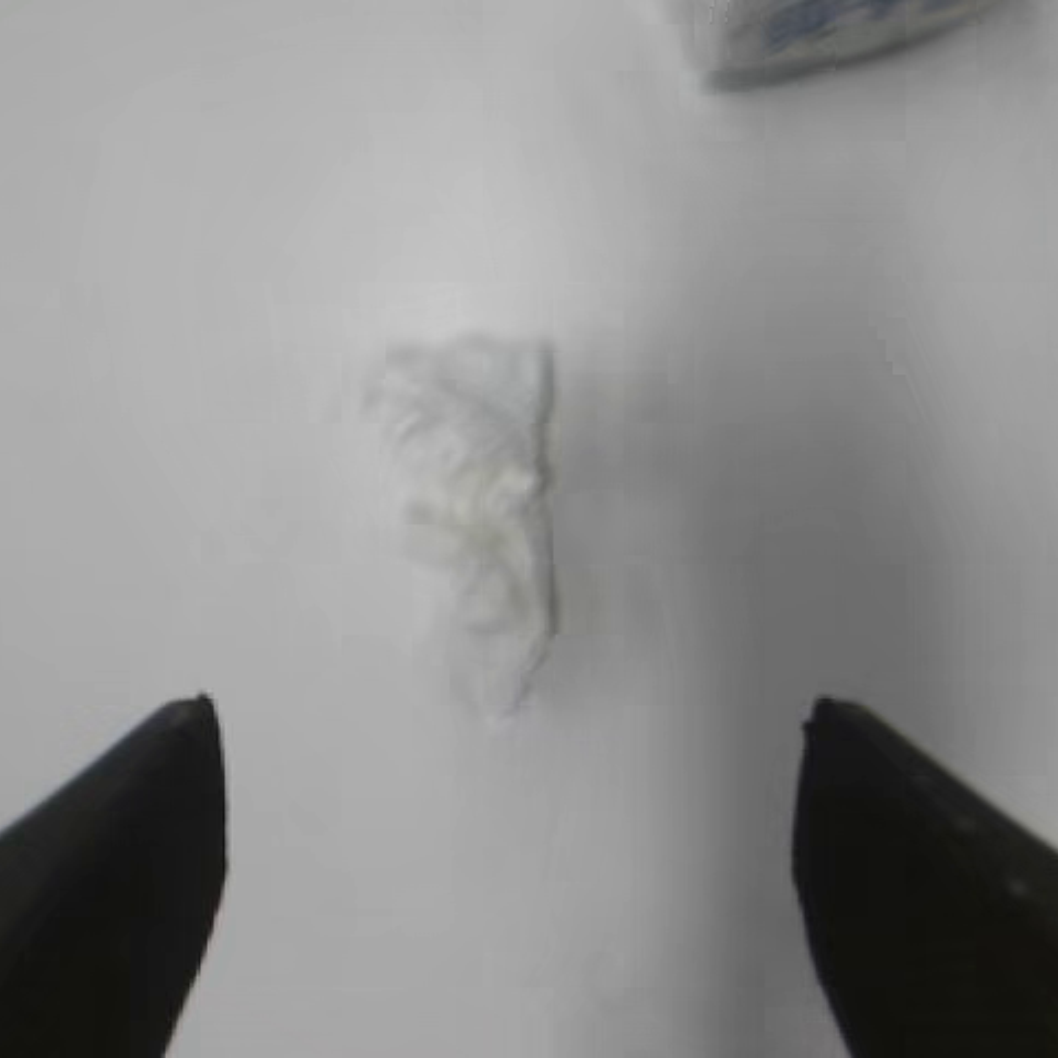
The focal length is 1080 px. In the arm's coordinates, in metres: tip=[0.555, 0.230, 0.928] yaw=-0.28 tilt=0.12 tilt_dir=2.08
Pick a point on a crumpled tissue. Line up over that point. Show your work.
Crumpled tissue: at (472, 514)
Where the gripper would land: (549, 463)
Error right in the picture ≈ -0.019 m
Error up in the picture ≈ -0.013 m
Picture right, in the arm's axes = (cos(yaw), sin(yaw)) = (cos(-0.28), sin(-0.28)) = (0.961, -0.276)
Picture up, in the arm's axes = (-sin(yaw), cos(yaw)) = (0.276, 0.961)
Move = error right * picture right + error up * picture up = -0.019 * (0.961, -0.276) + (-0.013) * (0.276, 0.961) = (-0.022, -0.007) m
Goal = tip + move = (0.555, 0.230) + (-0.022, -0.007) = (0.533, 0.223) m
Distance to move = sqrt((-0.022)^2 + (-0.007)^2) = 0.023 m
Lined up before moving (within 0.02 m)? 0.023 >= 0.02, so no
